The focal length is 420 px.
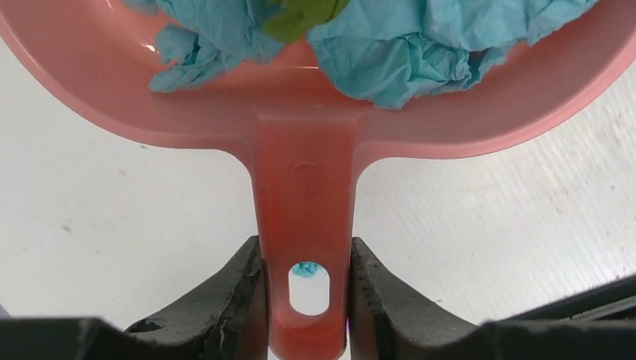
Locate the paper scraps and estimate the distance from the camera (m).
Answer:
[401,43], 0.099 m

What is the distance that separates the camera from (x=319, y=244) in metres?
0.113

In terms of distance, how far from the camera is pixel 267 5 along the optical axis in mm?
94

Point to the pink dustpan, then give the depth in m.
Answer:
[306, 165], 0.107 m

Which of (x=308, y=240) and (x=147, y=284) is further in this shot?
(x=147, y=284)

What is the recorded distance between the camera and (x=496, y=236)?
0.307m

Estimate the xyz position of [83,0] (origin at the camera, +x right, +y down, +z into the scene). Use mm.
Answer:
(-62, -47, 111)

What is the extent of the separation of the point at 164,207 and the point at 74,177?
0.092m

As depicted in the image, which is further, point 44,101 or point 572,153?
point 44,101

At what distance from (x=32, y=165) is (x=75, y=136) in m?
0.064

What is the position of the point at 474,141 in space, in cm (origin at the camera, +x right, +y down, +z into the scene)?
(3.6, -0.8, 9.4)

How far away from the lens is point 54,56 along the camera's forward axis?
100 mm

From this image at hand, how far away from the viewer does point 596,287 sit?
30.5 centimetres

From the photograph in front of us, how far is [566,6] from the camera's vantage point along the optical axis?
0.280 feet

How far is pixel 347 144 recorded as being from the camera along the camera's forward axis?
10.4cm

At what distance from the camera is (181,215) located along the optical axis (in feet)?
1.210

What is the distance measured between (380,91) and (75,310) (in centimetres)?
46.8

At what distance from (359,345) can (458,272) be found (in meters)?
0.257

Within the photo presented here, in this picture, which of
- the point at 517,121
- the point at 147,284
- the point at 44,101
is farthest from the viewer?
the point at 147,284
